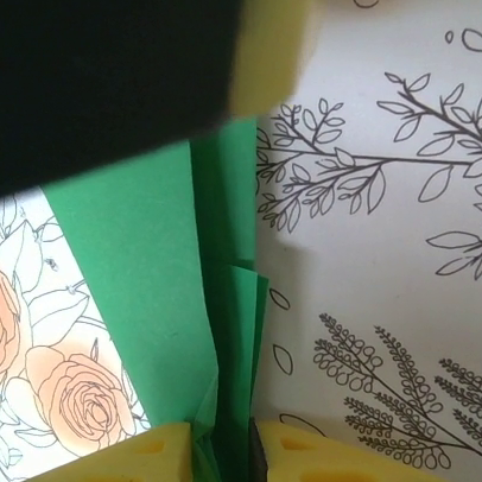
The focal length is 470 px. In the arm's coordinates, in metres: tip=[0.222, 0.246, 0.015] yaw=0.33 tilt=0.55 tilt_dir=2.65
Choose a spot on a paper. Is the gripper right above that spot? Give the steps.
Paper: pixel (425, 162)
Going straight down, the gripper lands at: (223, 442)
Error right in the picture ≈ 0.037 m
Error up in the picture ≈ 0.053 m
Picture right, in the arm's axes = (cos(yaw), sin(yaw)) = (cos(0.33), sin(0.33)) = (0.946, 0.324)
Picture up, in the arm's axes = (-sin(yaw), cos(yaw)) = (-0.324, 0.946)
Move = error right * picture right + error up * picture up = 0.037 * (0.946, 0.324) + 0.053 * (-0.324, 0.946) = (0.018, 0.062) m
Target = tip + move = (0.222, 0.246) + (0.018, 0.062) = (0.240, 0.308) m
Distance to move = sqrt(0.018^2 + 0.062^2) = 0.065 m
Lined up (within 0.02 m)? 0.065 >= 0.02, so no
